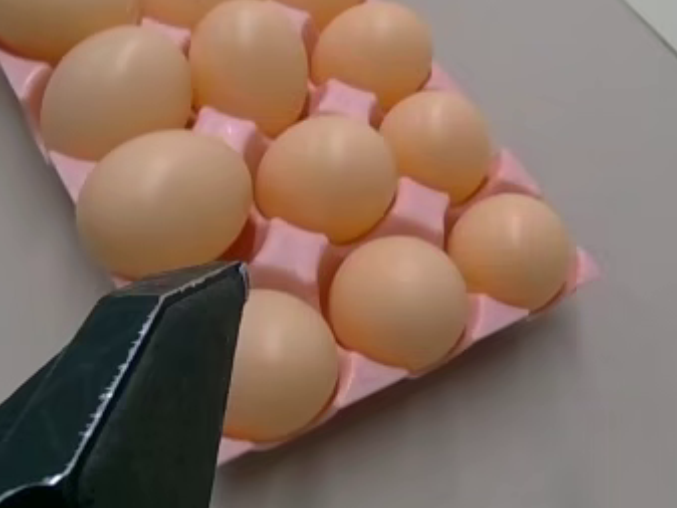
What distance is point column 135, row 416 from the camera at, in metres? It's 0.068 m away.
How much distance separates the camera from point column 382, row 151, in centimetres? That's 24.3 cm.
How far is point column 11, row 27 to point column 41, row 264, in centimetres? 7.5 cm or so.
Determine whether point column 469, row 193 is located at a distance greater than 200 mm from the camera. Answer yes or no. yes
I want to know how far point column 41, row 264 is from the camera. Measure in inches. It's about 10.0 in away.
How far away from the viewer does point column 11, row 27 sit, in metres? Close to 0.260 m.
